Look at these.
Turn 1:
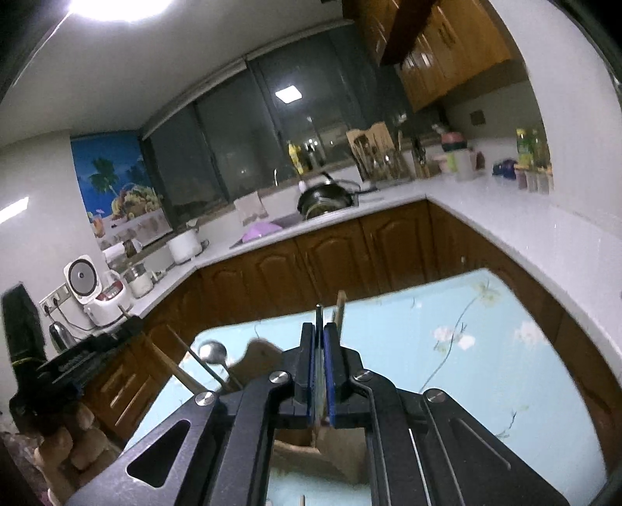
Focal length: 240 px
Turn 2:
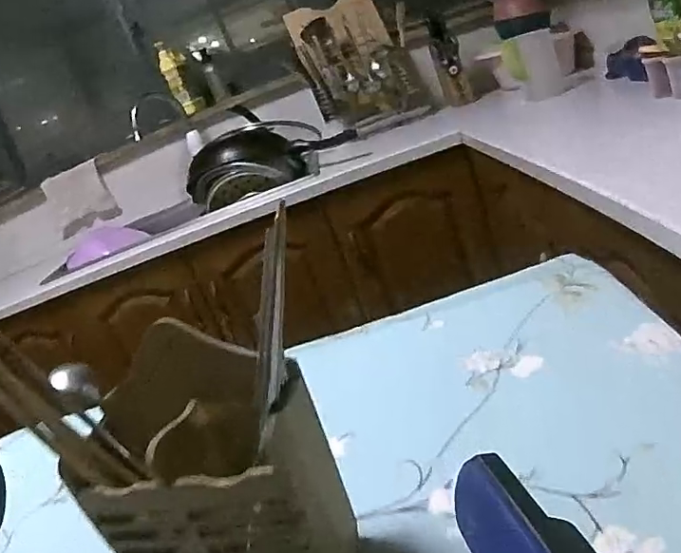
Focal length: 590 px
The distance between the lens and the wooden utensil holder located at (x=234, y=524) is 0.282m.
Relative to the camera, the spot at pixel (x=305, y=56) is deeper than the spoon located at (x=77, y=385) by 1.157m.
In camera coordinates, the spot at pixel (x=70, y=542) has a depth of 0.414m.
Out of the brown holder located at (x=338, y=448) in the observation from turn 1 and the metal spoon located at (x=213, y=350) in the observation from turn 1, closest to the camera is the brown holder.
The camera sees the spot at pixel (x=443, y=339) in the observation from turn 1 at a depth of 0.311m.
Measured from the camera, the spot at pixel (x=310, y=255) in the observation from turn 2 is 1.273m away.
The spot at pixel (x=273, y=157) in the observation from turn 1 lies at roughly 1.655m from the camera.
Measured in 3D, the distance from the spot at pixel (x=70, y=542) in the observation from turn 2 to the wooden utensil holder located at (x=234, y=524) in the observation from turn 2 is 0.234m.
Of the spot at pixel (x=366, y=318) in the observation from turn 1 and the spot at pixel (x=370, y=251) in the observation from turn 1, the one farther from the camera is the spot at pixel (x=370, y=251) in the observation from turn 1.
